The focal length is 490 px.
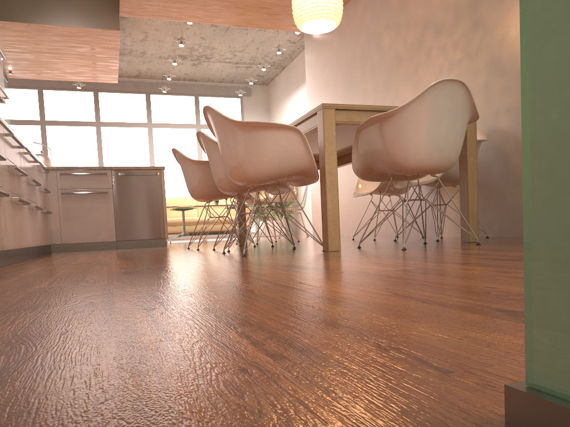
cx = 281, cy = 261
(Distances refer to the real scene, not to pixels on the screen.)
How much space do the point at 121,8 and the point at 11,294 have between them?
5.50 metres

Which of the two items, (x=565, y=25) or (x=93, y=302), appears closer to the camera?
(x=565, y=25)

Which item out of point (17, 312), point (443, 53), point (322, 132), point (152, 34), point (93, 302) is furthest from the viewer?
point (152, 34)

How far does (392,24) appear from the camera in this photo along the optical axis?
16.4 ft

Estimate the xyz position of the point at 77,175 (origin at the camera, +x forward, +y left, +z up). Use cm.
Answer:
(519, 216, 90)

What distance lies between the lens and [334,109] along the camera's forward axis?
269 cm

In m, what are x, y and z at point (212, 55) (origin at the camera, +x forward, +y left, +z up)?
(9.06, 1.27, 3.80)

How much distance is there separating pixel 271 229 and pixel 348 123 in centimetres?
690

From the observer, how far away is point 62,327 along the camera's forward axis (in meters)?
0.77

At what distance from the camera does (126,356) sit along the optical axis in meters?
0.57

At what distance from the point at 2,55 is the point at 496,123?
14.9ft

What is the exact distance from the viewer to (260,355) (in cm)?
55

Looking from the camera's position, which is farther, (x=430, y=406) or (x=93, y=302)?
(x=93, y=302)

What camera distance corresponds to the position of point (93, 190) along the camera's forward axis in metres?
5.25

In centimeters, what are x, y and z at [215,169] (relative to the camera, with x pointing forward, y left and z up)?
(349, 47, 65)

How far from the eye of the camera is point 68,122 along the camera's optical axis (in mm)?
9793

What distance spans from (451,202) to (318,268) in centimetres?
305

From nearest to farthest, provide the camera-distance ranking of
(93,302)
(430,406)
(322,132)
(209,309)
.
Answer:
(430,406), (209,309), (93,302), (322,132)

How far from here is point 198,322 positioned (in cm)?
77

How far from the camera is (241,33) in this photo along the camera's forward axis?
26.6ft

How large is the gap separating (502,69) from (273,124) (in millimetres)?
2118

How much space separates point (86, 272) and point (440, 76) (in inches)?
144

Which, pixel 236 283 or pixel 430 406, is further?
pixel 236 283
